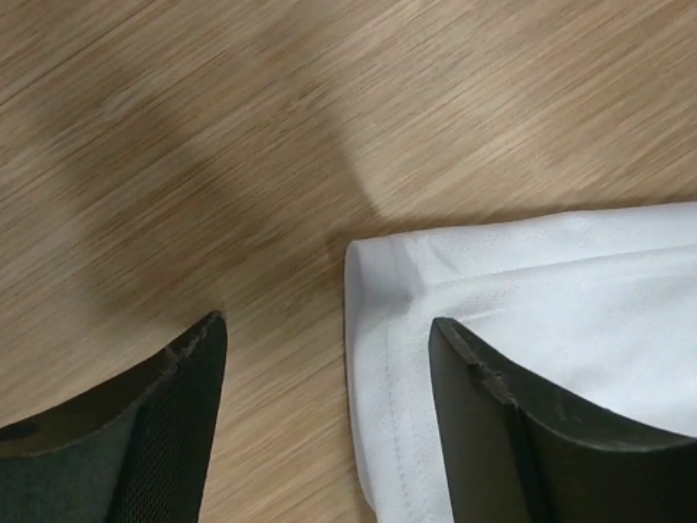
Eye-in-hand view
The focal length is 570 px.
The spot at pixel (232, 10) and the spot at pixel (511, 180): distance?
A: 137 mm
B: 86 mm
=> B
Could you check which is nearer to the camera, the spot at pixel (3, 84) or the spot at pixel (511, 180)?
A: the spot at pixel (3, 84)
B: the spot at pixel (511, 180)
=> A
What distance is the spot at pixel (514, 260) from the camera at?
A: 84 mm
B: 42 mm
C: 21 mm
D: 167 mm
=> D
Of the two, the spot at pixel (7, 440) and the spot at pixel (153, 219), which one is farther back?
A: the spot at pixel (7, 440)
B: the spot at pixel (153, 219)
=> B
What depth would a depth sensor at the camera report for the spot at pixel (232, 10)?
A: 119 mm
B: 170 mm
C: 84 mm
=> A
